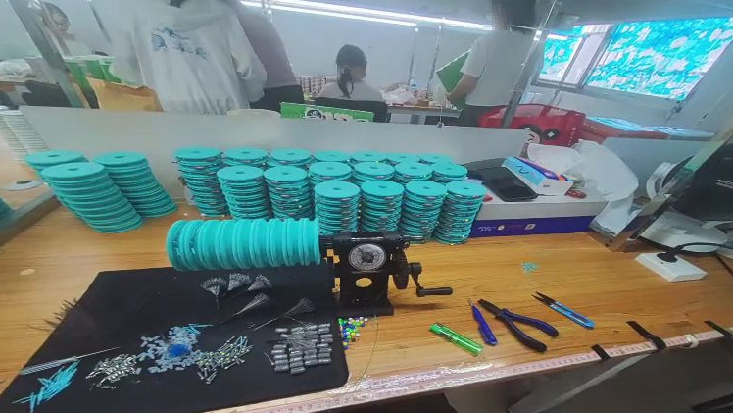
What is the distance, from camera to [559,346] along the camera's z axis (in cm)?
40.2

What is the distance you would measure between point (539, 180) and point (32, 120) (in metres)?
1.236

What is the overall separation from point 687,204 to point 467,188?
0.522 meters

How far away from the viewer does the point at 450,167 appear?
677 mm

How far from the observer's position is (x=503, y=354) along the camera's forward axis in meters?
0.389

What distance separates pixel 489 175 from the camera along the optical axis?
3.872 ft

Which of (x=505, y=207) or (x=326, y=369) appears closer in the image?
(x=326, y=369)

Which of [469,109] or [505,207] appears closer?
[505,207]

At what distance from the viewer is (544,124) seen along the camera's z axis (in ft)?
3.799

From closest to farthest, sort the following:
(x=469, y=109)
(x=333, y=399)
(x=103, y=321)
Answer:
(x=333, y=399), (x=103, y=321), (x=469, y=109)

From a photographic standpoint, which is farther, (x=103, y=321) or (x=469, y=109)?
(x=469, y=109)

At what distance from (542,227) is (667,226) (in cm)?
32.4

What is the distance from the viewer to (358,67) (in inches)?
74.08

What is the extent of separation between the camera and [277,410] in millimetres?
311

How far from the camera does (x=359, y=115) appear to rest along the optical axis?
123.9cm

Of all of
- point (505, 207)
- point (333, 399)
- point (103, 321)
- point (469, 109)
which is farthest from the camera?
point (469, 109)

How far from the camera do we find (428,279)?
1.793 feet

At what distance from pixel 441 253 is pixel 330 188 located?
28.6 cm

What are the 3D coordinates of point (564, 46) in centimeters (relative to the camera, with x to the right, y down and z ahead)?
(178.9, -188.2, 290.5)

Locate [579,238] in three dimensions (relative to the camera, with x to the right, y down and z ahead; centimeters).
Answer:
(53.3, 10.5, 72.6)

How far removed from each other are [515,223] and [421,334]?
1.405 ft

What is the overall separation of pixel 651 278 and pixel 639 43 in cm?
274.6

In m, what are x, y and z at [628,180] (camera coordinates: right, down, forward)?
(0.700, -0.094, 0.792)
